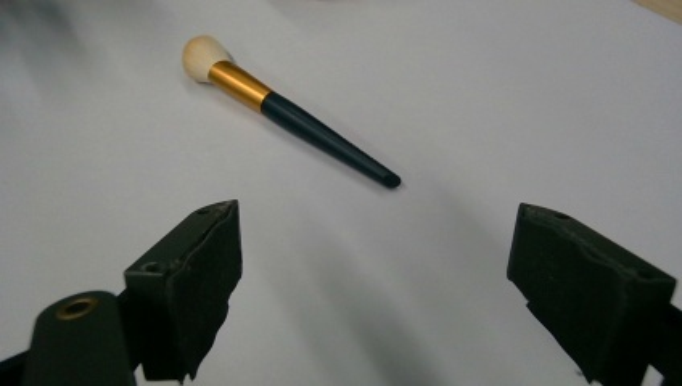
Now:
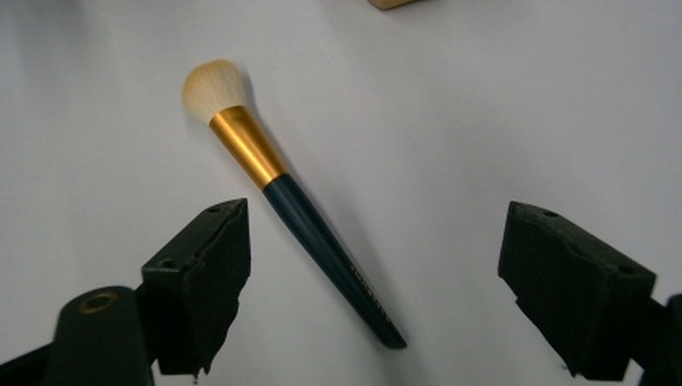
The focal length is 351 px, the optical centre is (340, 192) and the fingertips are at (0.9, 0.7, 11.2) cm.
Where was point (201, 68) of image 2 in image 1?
[193, 39]
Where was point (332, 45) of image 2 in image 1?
[285, 22]
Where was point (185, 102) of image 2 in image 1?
[186, 62]
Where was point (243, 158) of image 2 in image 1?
[239, 90]
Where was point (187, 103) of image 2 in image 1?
[188, 63]
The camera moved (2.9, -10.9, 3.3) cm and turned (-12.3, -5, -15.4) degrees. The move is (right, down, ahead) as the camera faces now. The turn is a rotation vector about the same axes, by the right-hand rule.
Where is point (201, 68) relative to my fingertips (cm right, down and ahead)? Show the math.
Match in image 1: (193, 39)
Lens distortion: small
Corrected for the turn = (193, 39) rotated by (12.3, 5, 15.4) degrees = (271, -90)
Disparity in y = -90 - 68 = -158 px
Pixels from centre = -90 - 192 = -282 px
Depth = (focal length * move down - pixels from centre * move ahead) / disparity = (351 * (-10.9) - (-282) * 3.3) / (-158) = (-3825.9 - (-930.6)) / (-158) = -2895.3 / (-158) = 18.3 cm
Right of the camera = (x - centre x) * depth / focal length = (201 - 340) * 18.3 / 351 = -7.2 cm
Down from the camera = (y - centre y) * depth / focal length = (68 - 192) * 18.3 / 351 = -6.5 cm
Offset = (right, down, depth) - fingertips = (-7.2, -6.5, 18.3) - (0.9, 0.7, 11.2) = (-8.1, -7.2, 7.1) cm
Would the fingertips close on that exact spot? no
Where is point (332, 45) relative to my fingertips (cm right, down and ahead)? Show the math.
Match in image 1: (285, 22)
Lens distortion: small
Corrected for the turn = (285, 22) rotated by (12.3, 5, 15.4) degrees = (375, -88)
Disparity in y = -88 - 45 = -133 px
Pixels from centre = -88 - 192 = -280 px
Depth = (focal length * move down - pixels from centre * move ahead) / disparity = (351 * (-10.9) - (-280) * 3.3) / (-133) = (-3825.9 - (-924)) / (-133) = -2901.9 / (-133) = 21.8 cm
Right of the camera = (x - centre x) * depth / focal length = (332 - 340) * 21.8 / 351 = -0.5 cm
Down from the camera = (y - centre y) * depth / focal length = (45 - 192) * 21.8 / 351 = -9.1 cm
Offset = (right, down, depth) - fingertips = (-0.5, -9.1, 21.8) - (0.9, 0.7, 11.2) = (-1.4, -9.8, 10.6) cm
Would the fingertips close on that exact spot? no
